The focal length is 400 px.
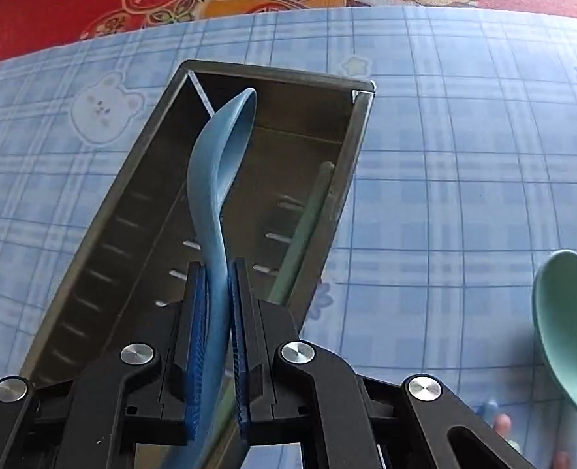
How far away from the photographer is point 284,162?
0.198m

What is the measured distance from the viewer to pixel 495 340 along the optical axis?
151 mm

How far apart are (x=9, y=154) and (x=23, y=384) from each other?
24.8 cm

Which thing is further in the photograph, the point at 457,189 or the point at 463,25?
the point at 463,25

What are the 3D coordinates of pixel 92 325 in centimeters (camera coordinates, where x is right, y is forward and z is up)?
(-8.5, 16.2, -4.3)

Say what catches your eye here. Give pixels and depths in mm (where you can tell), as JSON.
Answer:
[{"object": "long metal tray", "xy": [117, 223], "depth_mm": 162}, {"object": "blue spoon", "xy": [219, 164], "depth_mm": 140}, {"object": "green spoon", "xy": [575, 334]}, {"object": "blue checked mat", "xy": [450, 138], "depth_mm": 189}]

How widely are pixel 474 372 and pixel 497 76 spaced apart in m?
0.157

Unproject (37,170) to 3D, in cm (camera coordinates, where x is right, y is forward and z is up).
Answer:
(-16.5, 22.7, 3.9)

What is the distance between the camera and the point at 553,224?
16.3cm

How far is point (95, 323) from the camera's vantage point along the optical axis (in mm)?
164

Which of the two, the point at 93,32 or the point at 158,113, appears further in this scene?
the point at 93,32

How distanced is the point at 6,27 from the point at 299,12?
345 mm

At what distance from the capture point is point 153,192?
7.11 inches

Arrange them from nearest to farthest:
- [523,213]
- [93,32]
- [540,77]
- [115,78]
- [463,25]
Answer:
[523,213] → [540,77] → [463,25] → [115,78] → [93,32]

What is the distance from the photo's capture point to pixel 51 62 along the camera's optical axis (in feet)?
0.900

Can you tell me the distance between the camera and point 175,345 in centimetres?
8.5

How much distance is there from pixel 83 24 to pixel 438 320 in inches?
13.84

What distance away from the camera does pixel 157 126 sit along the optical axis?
170mm
